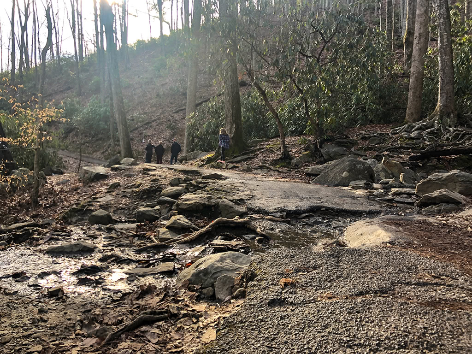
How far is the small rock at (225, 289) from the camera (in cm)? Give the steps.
Edge pixels: (224, 274), (224, 301)
Real size ≈ 24.9 cm
Apparent size = 301 - 274 = 27 px
Focal length ≈ 350 px
Distance from the camera = focal length · real size / apparent size = 350 · 24.9 / 27 = 322.8 cm
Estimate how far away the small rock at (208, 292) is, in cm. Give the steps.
Edge pixels: (199, 293), (214, 293)
Real size ≈ 13.8 cm
Apparent size = 214 - 199 = 15 px
Distance from the camera = focal length · real size / apparent size = 350 · 13.8 / 15 = 322.0 cm
